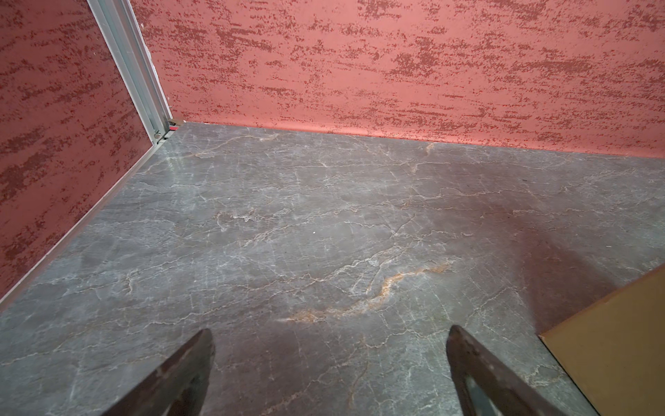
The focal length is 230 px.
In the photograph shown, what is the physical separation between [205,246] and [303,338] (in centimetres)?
12.9

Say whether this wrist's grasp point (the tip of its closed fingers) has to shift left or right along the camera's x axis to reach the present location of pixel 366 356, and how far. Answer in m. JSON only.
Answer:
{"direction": "right", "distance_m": 0.029}

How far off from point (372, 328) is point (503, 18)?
425 mm

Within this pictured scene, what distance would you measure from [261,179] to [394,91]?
26.5cm

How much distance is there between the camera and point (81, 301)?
0.189 metres

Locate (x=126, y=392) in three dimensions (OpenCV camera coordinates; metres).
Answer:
(-0.133, 0.113, 0.152)

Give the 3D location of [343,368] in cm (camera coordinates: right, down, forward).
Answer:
(1.0, 11.1, 17.1)

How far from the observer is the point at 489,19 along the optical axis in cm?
33.2

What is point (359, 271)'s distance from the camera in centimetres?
22.8

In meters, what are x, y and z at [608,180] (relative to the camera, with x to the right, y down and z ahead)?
(0.450, -0.040, 0.378)

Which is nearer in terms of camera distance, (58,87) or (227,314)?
(227,314)

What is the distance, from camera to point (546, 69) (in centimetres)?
37.4

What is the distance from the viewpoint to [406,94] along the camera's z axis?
0.401m

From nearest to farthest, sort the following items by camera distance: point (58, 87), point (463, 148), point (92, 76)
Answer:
point (58, 87) → point (92, 76) → point (463, 148)

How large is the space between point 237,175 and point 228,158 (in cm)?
4.2

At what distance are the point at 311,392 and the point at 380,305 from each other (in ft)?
0.270

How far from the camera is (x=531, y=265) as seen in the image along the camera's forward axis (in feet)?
0.818

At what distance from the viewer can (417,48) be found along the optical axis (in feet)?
1.171

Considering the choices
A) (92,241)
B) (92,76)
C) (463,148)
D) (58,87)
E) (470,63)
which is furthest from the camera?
(463,148)

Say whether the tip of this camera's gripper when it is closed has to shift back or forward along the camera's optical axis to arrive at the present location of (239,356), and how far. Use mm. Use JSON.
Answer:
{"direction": "forward", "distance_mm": 77}

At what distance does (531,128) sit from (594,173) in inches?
4.65

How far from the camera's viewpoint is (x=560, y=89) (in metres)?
0.396

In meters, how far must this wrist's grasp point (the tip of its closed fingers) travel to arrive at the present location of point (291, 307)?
0.113

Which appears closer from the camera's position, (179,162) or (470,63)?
(179,162)

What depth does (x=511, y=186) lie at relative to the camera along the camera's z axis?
346 mm

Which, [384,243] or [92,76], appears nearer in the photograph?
[384,243]

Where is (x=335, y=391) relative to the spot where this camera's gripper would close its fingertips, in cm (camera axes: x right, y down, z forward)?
(0.4, 6.8, 6.7)
